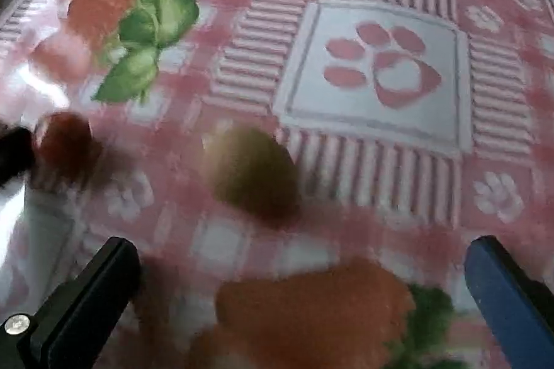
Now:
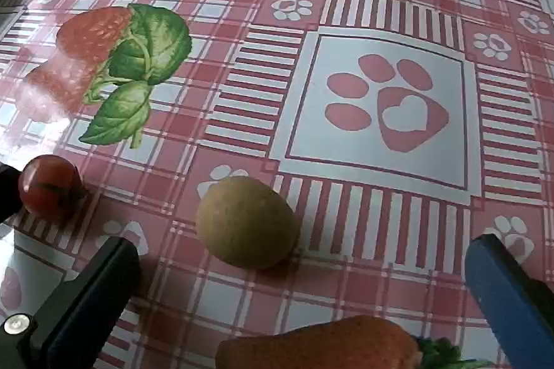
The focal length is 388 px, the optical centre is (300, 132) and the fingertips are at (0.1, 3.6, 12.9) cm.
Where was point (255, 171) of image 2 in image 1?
[257, 125]
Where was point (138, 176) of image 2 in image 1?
[146, 130]
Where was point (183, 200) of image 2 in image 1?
[188, 151]
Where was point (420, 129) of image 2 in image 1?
[414, 90]
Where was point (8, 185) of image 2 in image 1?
[21, 140]
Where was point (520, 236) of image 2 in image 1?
[509, 191]
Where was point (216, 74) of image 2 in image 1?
[221, 39]
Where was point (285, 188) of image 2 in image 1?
[285, 140]
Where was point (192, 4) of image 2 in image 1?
out of view
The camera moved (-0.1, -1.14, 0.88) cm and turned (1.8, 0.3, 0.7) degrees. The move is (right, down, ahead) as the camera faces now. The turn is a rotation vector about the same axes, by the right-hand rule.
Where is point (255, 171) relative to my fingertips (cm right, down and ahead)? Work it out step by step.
Match in image 1: (257, 125)
Lens distortion: small
Without the rotation = (257, 125) rotated by (-1.8, -0.3, -0.7) degrees = (255, 138)
Parallax in y = 138 - 171 = -33 px
Pixels from centre = 138 - 132 = 6 px
Depth = (focal length × move down - pixels from centre × move ahead) / parallax = (388 × (-1.14) - 6 × 0.88) / (-33) = (-442.32 - 5.28) / (-33) = -447.6 / (-33) = 13.6 cm
Right of the camera = (x - centre x) × depth / focal length = (255 - 300) × 13.6 / 388 = -1.6 cm
Down from the camera = (y - centre y) × depth / focal length = (171 - 132) × 13.6 / 388 = 1.4 cm
Offset = (right, down, depth) - fingertips = (-1.6, 1.4, 13.6) - (0.1, 3.6, 12.9) = (-1.7, -2.2, 0.7) cm
Between the fingers? no
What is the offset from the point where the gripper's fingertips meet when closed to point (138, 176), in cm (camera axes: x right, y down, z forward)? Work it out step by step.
Match in image 1: (146, 130)
Lens distortion: too large to triangulate
Estimated depth ≈ 13.0 cm
Right of the camera ≈ -5.8 cm
Down from the camera ≈ 1.6 cm
Offset = (right, down, depth) - fingertips = (-5.8, 1.6, 13.0) - (0.1, 3.6, 12.9) = (-5.9, -2.0, 0.1) cm
Between the fingers? no
